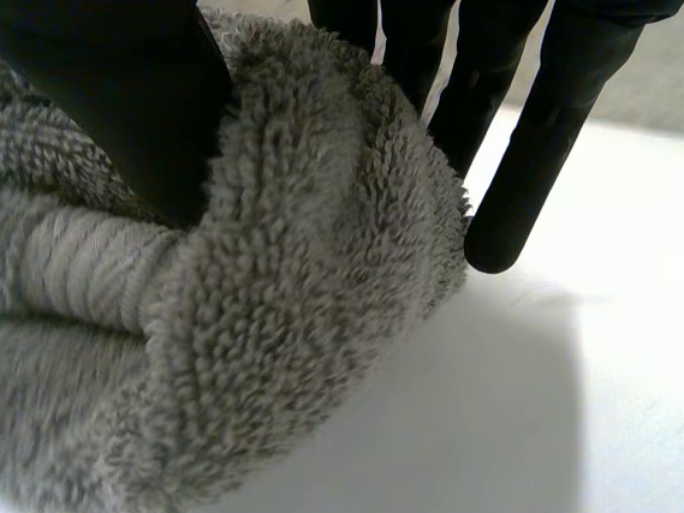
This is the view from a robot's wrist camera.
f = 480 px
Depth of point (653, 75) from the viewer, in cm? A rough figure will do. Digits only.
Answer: 55
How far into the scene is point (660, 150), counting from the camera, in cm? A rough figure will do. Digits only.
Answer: 46
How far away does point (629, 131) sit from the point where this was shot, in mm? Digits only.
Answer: 581
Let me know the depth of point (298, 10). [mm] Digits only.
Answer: 700
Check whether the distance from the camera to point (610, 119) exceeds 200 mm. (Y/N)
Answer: Y.
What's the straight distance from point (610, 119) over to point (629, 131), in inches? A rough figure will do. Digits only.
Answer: 1
